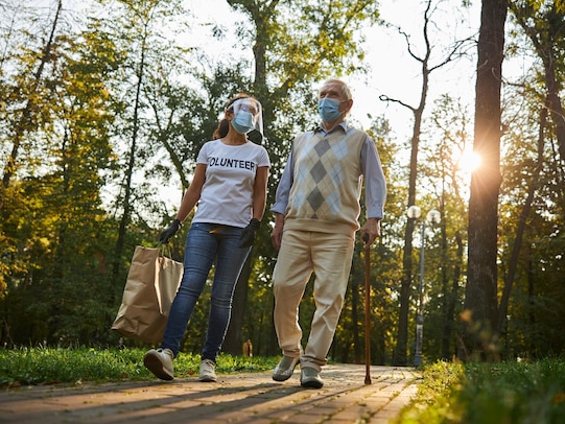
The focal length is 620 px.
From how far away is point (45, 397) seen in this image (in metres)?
3.20

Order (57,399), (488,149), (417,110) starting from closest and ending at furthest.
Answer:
(57,399), (488,149), (417,110)

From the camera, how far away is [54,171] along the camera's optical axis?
74.0ft

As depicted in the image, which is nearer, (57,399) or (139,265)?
(57,399)

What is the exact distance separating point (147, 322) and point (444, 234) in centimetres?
2965

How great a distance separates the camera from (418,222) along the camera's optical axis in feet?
109

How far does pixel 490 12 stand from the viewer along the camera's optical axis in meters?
10.6

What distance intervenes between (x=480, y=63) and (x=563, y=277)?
19.8 meters

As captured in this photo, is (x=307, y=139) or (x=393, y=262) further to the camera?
(x=393, y=262)

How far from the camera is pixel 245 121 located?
17.2ft

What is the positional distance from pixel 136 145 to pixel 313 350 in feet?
58.0

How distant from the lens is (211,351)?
195 inches

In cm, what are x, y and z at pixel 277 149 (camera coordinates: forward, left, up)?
(1778, 15, 178)

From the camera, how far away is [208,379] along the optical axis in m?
4.77

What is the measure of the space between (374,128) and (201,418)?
30952mm

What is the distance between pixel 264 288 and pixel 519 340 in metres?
12.9

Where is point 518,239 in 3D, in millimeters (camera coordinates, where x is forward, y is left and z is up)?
(19371, -7354, -862)

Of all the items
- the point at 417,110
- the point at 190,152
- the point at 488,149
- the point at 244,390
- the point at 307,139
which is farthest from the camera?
the point at 417,110

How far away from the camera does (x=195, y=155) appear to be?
18617 mm

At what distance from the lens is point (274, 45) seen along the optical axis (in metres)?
19.3

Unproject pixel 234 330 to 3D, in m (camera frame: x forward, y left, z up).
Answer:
(16.63, 1.28, -3.17)

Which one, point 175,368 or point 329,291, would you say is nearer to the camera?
point 329,291

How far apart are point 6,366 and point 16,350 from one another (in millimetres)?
2623
